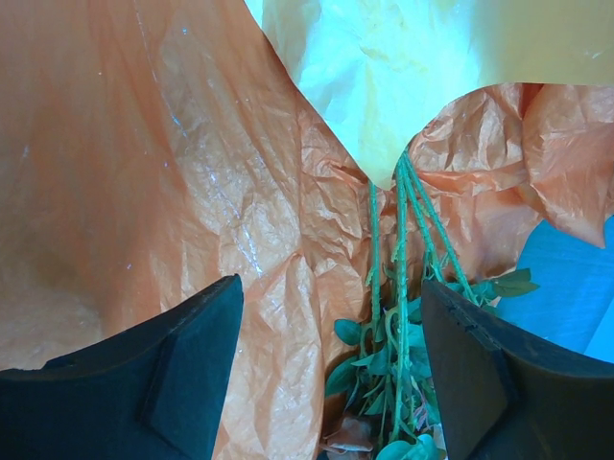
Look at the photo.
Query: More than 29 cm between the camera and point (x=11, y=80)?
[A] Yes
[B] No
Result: [B]
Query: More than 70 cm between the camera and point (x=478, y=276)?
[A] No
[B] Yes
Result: [A]
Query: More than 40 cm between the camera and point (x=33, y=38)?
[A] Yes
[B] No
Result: [B]
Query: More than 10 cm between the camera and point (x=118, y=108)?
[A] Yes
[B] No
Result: [A]
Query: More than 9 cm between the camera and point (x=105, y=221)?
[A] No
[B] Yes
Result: [B]
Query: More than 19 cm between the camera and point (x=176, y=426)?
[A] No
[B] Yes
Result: [A]
